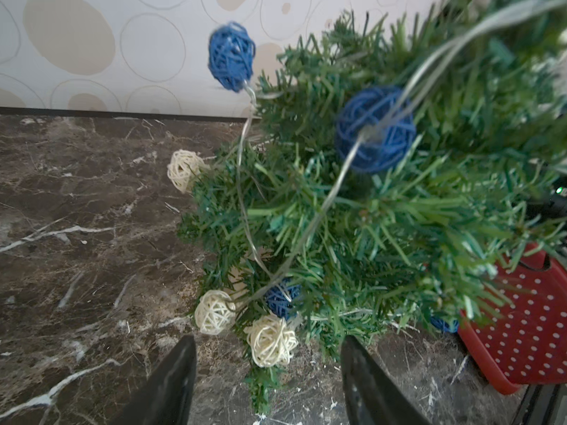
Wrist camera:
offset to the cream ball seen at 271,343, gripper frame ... Right: 2 mm / down: 47 mm / forward: 36 mm.
